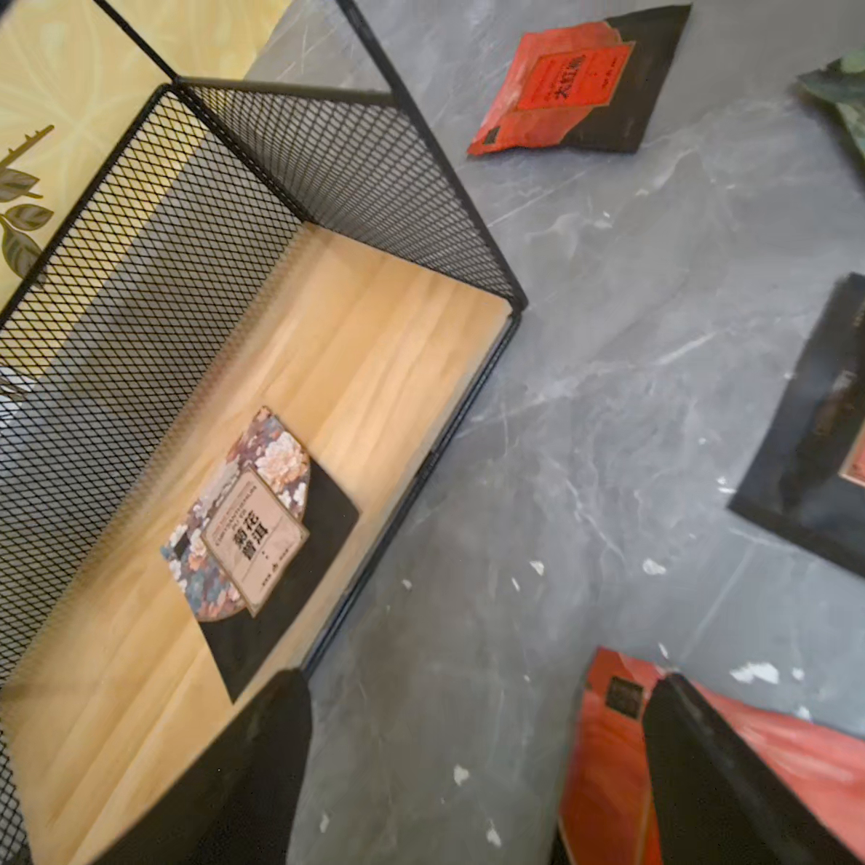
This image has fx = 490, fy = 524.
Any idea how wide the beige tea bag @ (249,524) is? 1.5 in
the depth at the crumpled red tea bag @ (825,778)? 4.5 in
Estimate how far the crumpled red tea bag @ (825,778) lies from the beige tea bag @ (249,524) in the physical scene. 7.9 in
